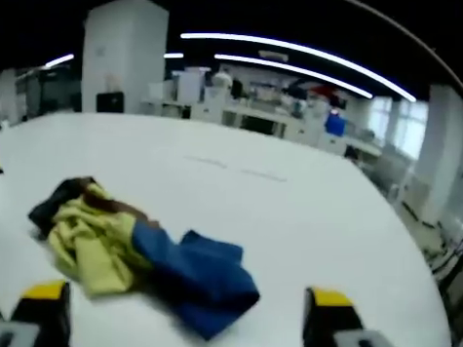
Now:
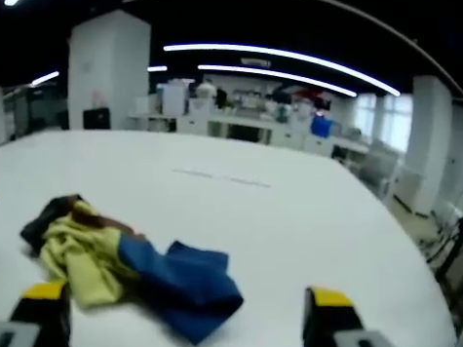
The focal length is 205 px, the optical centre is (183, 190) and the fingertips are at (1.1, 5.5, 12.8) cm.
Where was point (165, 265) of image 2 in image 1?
[180, 255]
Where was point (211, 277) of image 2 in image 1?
[227, 270]
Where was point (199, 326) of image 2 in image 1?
[212, 321]
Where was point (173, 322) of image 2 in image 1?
[186, 315]
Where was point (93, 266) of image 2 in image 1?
[103, 253]
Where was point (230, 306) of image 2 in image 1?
[246, 302]
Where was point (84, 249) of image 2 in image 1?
[95, 234]
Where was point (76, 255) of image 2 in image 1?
[86, 241]
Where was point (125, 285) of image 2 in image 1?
[136, 274]
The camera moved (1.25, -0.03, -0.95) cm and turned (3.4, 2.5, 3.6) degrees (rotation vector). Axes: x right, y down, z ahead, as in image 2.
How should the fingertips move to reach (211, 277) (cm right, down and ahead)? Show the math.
In image 1: (227, 270)
Lens distortion: too large to triangulate
Depth by eye ≈ 18.8 cm
Right of the camera ≈ 2.7 cm
Down from the camera ≈ 8.6 cm
From the fingertips = (right, down, depth) - fingertips = (2.7, 8.6, 18.8) - (1.1, 5.5, 12.8) = (1.6, 3.1, 6.0) cm
Between the fingers? no
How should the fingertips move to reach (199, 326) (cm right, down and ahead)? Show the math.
In image 1: (212, 321)
Lens distortion: too large to triangulate
Depth by eye ≈ 16.2 cm
Right of the camera ≈ 1.5 cm
Down from the camera ≈ 12.8 cm
From the fingertips = (right, down, depth) - fingertips = (1.5, 12.8, 16.2) - (1.1, 5.5, 12.8) = (0.4, 7.3, 3.4) cm
Between the fingers? no
